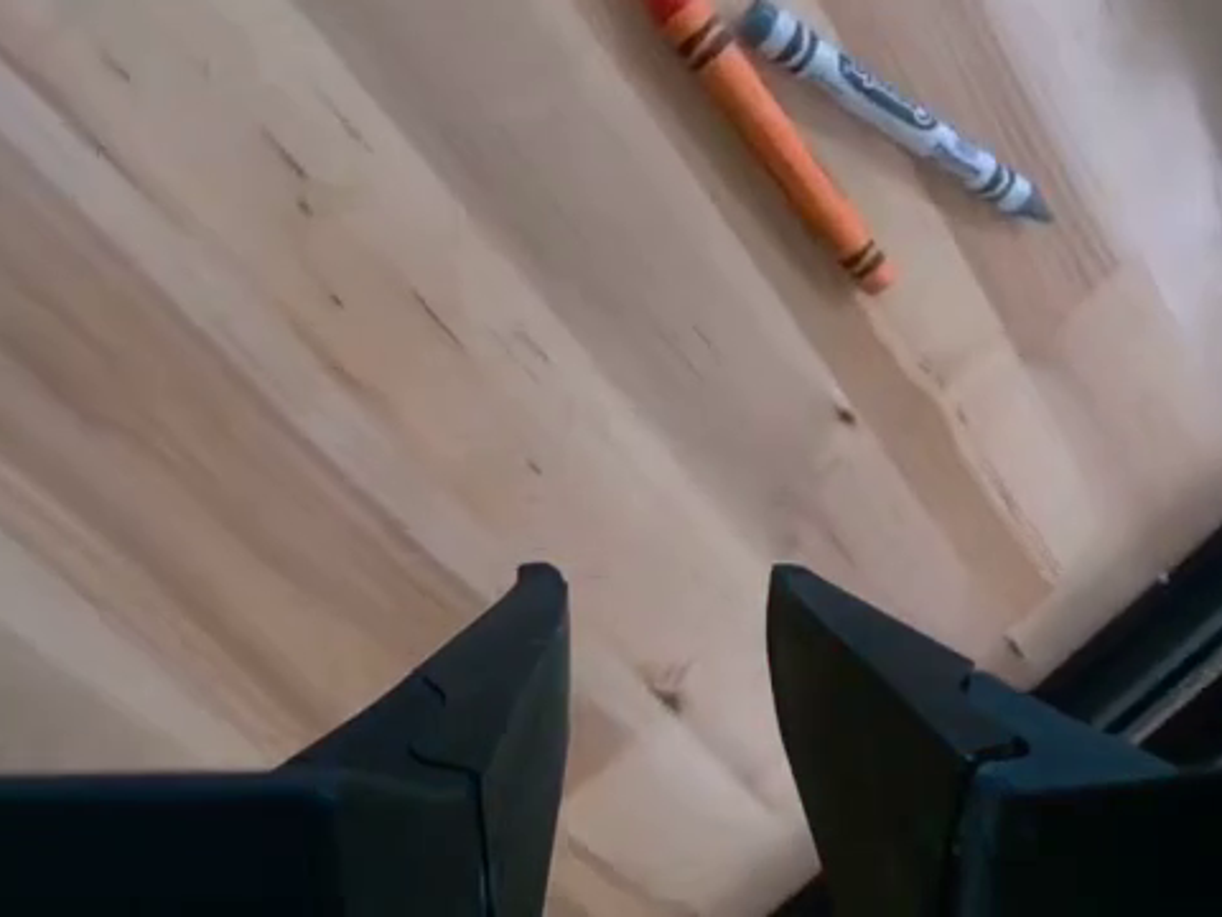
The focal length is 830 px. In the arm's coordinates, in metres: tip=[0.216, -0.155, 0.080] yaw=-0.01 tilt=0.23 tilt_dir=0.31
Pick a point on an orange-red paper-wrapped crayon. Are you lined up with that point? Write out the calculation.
Orange-red paper-wrapped crayon: at (749, 113)
Where the gripper would land: (565, 427)
Gap right in the picture ≈ 0.040 m
Gap up in the picture ≈ 0.069 m
Picture right, in the arm's axes = (cos(yaw), sin(yaw)) = (cos(-0.01), sin(-0.01)) = (1.000, -0.010)
Picture up, in the arm's axes = (-sin(yaw), cos(yaw)) = (0.010, 1.000)
Move = gap right × picture right + gap up × picture up = 0.040 × (1.000, -0.010) + 0.069 × (0.010, 1.000) = (0.041, 0.069) m
Target = tip + move = (0.216, -0.155) + (0.041, 0.069) = (0.257, -0.086) m
Distance to move = √(0.041² + 0.069²) = 0.080 m
Lined up (within 0.02 m)? 0.080 ≥ 0.02, so no
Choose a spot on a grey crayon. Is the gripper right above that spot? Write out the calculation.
Grey crayon: at (818, 52)
Where the gripper would land: (565, 427)
Gap right in the picture ≈ 0.055 m
Gap up in the picture ≈ 0.082 m
Picture right, in the arm's axes = (cos(yaw), sin(yaw)) = (cos(-0.01), sin(-0.01)) = (1.000, -0.010)
Picture up, in the arm's axes = (-sin(yaw), cos(yaw)) = (0.010, 1.000)
Move = gap right × picture right + gap up × picture up = 0.055 × (1.000, -0.010) + 0.082 × (0.010, 1.000) = (0.056, 0.081) m
Target = tip + move = (0.216, -0.155) + (0.056, 0.081) = (0.272, -0.074) m
Distance to move = √(0.056² + 0.081²) = 0.098 m
Lined up (within 0.02 m)? 0.098 ≥ 0.02, so no
